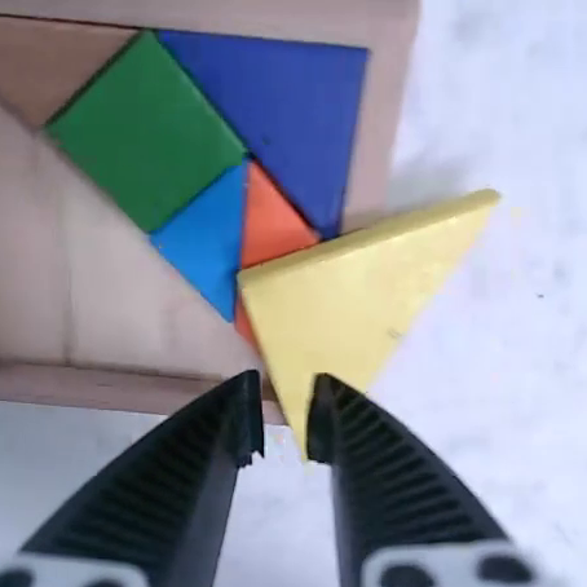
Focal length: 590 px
> In the photo, is the yellow triangle at (330, 307) right or left of the brown triangle at (34, 61)?
right
> For the yellow triangle at (330, 307), the stationary target, which direction must the green square be moved horizontally in the image?
right
> The square wooden tray at (64, 310) is the target. Which way does the yellow triangle at (330, 307) have to move in the image to reach it, right or left?
left
> From this view, does the green square appear narrower than 20 millimetres? Reply YES or NO.
NO
> Relative to the photo, should the brown triangle at (34, 61) be pushed down or up so it arrives at the yellow triangle at (330, 307)?
down
